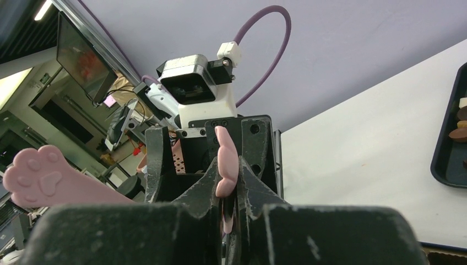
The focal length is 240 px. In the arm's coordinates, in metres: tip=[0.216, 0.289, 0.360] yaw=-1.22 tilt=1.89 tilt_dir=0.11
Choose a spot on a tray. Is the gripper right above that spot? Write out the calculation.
Tray: pixel (448, 170)
Going straight down, the gripper lands: below the image
Error right in the image ≈ 0.203 m
Error up in the image ≈ 0.203 m
Image right, in the arm's axes = (cos(yaw), sin(yaw)) = (cos(-1.22), sin(-1.22)) = (0.344, -0.939)
Image up, in the arm's axes = (-sin(yaw), cos(yaw)) = (0.939, 0.344)
Move = error right · image right + error up · image up = 0.203 · (0.344, -0.939) + 0.203 · (0.939, 0.344) = (0.260, -0.121) m
New position = tip + move = (0.216, 0.289) + (0.260, -0.121) = (0.476, 0.168) m
Distance to move = √(0.260² + (-0.121)²) = 0.287 m
Lined up (within 0.02 m)? 0.287 ≥ 0.02, so no
